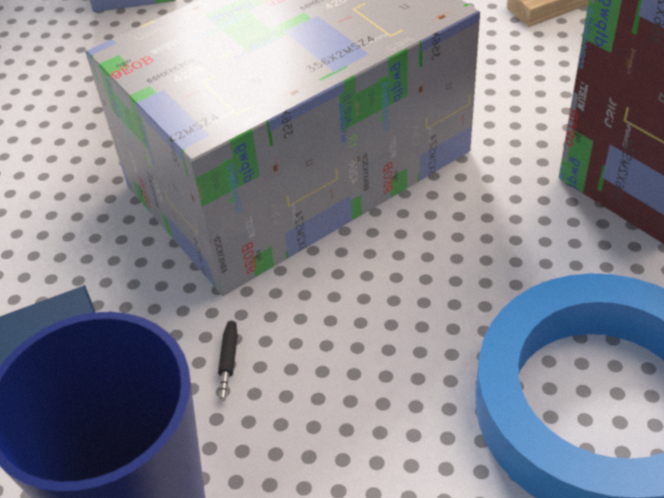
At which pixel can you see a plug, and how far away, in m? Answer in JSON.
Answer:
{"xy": [227, 357], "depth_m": 0.421}

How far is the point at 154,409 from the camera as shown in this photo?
1.155 ft

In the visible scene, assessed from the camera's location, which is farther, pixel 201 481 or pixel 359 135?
pixel 359 135

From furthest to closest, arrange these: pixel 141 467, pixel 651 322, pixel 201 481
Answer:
pixel 651 322 > pixel 201 481 > pixel 141 467

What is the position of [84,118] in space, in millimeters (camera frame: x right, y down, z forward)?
(-146, -77, 549)

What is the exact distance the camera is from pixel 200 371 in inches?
16.75

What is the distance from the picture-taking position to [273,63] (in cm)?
42.4

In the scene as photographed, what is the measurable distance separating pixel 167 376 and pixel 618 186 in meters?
0.25

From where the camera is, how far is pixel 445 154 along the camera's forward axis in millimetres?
497

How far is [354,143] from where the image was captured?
44.4 cm

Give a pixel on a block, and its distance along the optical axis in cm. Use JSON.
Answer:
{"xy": [546, 0], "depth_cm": 57.7}

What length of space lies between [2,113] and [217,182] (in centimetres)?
22.0

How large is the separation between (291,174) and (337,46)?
0.06 meters

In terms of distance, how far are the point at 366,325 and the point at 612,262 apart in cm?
12.5

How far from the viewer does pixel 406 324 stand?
436 millimetres

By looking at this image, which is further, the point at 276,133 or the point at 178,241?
the point at 178,241

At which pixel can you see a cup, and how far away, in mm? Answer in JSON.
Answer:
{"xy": [98, 419], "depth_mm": 354}

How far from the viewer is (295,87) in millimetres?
412

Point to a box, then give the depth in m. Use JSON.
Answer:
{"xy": [287, 110], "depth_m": 0.403}

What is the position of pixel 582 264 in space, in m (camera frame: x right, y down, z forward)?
(0.122, 0.007, 0.454)

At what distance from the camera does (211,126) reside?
15.67 inches
